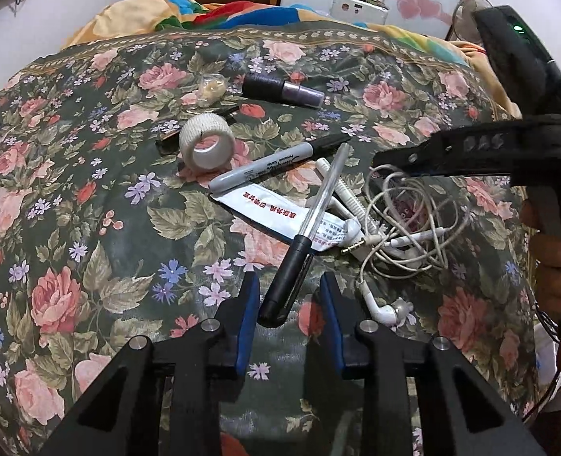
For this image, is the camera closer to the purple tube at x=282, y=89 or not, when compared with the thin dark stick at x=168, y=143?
No.
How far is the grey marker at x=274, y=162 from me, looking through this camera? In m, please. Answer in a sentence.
Along the camera's viewing axis, the grey marker at x=274, y=162 is 0.16 m out.
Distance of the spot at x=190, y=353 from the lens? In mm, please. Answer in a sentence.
Relative to the camera, the spot at x=190, y=353 sits at a depth of 63 mm.
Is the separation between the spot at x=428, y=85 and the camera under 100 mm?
No.
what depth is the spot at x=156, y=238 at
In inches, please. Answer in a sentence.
The range from the camera to the spot at x=156, y=238 is 5 in.
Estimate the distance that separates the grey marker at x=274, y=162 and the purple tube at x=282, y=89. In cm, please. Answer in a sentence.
In the real scene, the grey marker at x=274, y=162 and the purple tube at x=282, y=89 are separated by 11 cm, point to point.
